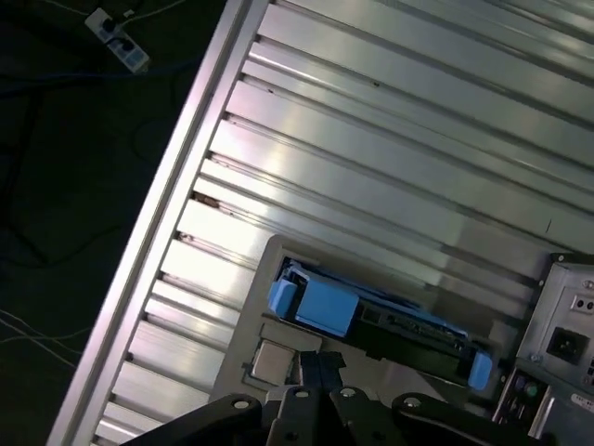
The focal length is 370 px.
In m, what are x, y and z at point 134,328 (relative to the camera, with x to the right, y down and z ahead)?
(-0.148, 0.093, 0.338)

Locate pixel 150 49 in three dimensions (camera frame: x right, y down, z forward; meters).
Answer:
(-0.470, -0.579, 1.192)

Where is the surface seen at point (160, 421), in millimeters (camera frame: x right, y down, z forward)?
(-124, 178, 335)

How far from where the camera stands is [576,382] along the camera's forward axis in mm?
277

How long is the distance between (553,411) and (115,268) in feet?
3.873

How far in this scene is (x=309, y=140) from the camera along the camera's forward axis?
346 millimetres

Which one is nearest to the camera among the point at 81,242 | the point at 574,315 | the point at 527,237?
the point at 574,315

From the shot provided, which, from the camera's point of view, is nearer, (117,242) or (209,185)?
(209,185)

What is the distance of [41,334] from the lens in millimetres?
1164

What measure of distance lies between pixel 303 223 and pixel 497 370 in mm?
225

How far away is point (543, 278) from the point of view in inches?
13.40

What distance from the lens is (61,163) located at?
1.171 metres

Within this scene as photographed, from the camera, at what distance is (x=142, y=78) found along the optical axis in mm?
1187

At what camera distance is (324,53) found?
34.9 cm

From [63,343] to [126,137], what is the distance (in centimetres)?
68.7

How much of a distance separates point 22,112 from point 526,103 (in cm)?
138.0

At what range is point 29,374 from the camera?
3.818 feet

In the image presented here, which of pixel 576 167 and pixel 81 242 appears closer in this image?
pixel 576 167

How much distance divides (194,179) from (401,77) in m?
0.219

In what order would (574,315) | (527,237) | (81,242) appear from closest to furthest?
(574,315)
(527,237)
(81,242)

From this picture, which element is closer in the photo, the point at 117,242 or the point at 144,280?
the point at 144,280

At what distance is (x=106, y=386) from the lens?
1.096 feet

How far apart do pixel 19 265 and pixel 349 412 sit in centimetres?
139.0
